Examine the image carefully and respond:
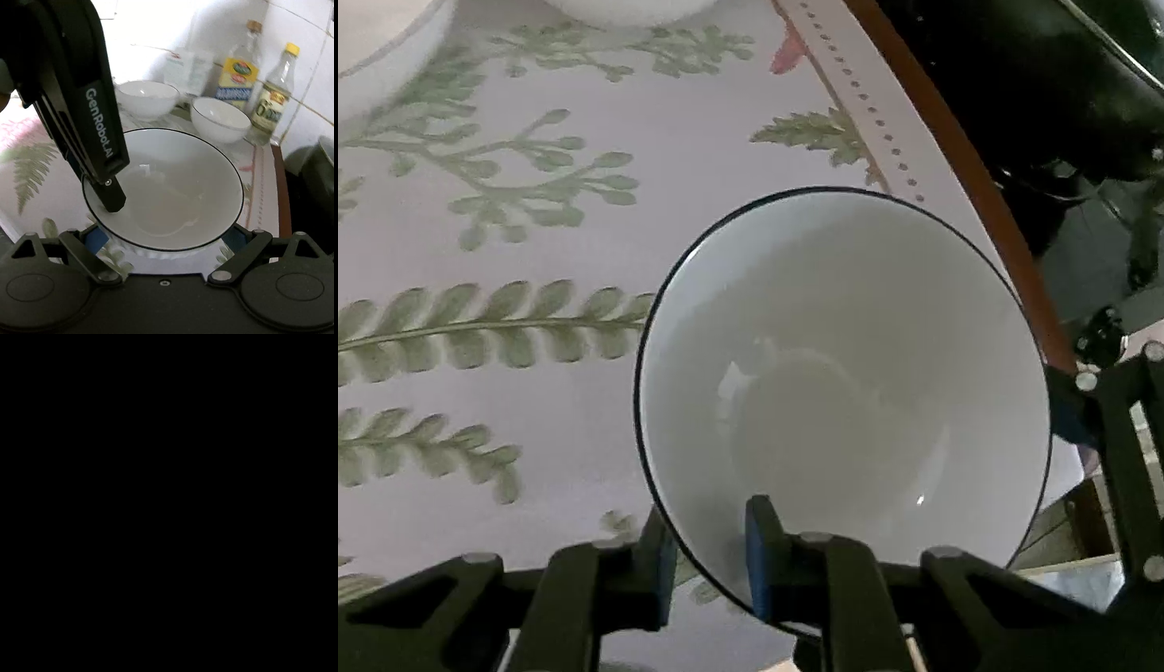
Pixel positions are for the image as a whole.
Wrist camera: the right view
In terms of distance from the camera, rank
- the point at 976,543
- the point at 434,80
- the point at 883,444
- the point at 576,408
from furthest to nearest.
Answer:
1. the point at 434,80
2. the point at 576,408
3. the point at 883,444
4. the point at 976,543

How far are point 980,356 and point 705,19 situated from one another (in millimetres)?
239

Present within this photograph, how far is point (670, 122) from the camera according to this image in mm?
265

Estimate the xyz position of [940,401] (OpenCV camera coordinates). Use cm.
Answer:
(6.1, 2.0, 18.3)

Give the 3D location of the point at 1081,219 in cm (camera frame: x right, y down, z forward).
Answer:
(29.7, -10.7, 46.5)

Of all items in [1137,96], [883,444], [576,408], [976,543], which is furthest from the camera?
[1137,96]

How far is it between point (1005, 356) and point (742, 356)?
0.081 meters

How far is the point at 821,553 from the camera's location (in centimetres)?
9.5

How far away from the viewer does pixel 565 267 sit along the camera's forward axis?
0.226m

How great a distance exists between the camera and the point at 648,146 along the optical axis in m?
0.257

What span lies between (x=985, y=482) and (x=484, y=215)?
21.2cm

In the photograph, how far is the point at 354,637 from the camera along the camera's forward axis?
0.183ft

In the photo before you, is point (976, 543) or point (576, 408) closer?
point (976, 543)

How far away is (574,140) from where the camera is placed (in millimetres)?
247

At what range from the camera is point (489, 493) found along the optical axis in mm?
188

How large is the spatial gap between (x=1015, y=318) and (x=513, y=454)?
0.174 metres

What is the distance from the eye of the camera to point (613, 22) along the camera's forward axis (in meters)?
0.247

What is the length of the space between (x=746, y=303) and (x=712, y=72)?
0.175m

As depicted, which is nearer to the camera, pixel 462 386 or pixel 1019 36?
pixel 462 386

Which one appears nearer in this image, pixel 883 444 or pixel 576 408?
pixel 883 444

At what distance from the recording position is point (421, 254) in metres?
0.209

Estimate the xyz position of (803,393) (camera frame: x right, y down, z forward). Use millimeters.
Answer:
(16, 17, 180)

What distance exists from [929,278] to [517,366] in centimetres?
14.7
